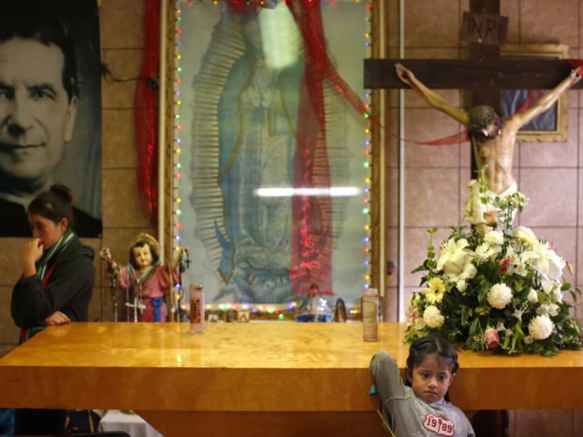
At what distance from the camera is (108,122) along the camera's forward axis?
4222 mm

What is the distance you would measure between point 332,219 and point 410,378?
208 centimetres

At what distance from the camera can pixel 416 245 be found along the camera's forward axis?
422 cm

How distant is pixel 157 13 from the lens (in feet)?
13.7

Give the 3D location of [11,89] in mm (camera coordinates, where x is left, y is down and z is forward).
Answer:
(1646, -758, 4175)

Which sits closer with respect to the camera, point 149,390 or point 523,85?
point 149,390

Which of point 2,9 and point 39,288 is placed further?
point 2,9

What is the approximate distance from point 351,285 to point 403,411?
213 centimetres

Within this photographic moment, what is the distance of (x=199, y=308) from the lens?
2572 millimetres

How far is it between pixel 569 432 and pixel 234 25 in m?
3.13

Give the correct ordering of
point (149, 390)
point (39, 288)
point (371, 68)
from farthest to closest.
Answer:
point (371, 68), point (39, 288), point (149, 390)

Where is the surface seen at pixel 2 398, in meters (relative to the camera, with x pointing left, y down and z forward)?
(0.88, 0.55, 2.18)

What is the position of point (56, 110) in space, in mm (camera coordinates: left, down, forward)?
(1384, -634, 4183)

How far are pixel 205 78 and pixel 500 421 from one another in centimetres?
247

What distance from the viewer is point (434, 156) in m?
4.19

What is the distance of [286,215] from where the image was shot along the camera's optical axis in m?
4.16

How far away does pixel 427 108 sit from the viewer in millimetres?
4188

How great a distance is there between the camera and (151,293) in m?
3.90

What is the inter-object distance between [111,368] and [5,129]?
8.33 ft

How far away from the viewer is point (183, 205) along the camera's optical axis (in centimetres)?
417

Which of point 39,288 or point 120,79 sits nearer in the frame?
point 39,288

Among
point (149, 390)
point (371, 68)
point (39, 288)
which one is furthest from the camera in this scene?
point (371, 68)

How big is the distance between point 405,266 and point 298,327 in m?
1.65
